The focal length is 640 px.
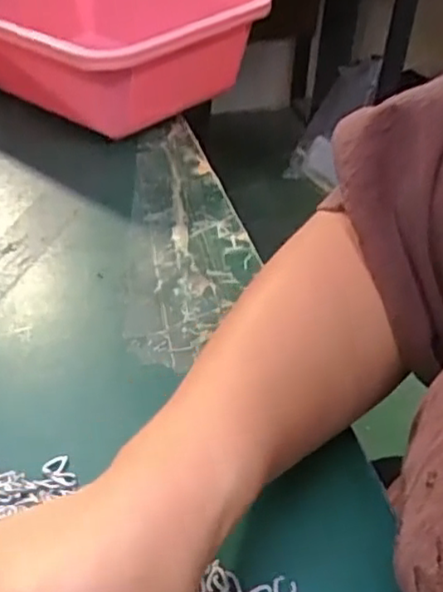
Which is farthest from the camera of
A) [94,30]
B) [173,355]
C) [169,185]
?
[94,30]

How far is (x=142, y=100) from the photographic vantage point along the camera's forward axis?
24.51 inches

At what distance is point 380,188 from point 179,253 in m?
0.20

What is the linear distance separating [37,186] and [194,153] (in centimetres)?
14.6

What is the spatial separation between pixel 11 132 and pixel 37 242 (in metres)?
0.20

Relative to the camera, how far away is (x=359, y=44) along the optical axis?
8.998 ft

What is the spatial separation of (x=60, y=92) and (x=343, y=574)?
1.636ft

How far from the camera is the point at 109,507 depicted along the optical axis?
213 mm

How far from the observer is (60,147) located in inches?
24.77

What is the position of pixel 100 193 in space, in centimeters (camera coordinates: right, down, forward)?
(-10.9, -8.9, 59.0)

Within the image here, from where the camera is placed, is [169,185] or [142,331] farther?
[169,185]

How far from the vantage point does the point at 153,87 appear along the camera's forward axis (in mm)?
619

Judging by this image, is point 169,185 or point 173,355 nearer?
point 173,355

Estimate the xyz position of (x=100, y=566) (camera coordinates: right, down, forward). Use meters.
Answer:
(-0.038, 0.085, 0.189)

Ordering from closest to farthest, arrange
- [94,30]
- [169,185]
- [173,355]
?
[173,355]
[169,185]
[94,30]

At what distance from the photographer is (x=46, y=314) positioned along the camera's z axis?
1.402 ft

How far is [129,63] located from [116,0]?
276 mm

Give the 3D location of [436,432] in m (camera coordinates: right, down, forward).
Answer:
(0.077, 0.050, 0.237)

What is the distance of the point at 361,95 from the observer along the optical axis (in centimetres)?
216.6

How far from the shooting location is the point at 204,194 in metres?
0.56

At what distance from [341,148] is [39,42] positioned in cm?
35.8

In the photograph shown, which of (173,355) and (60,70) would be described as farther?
(60,70)

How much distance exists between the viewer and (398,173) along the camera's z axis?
303mm
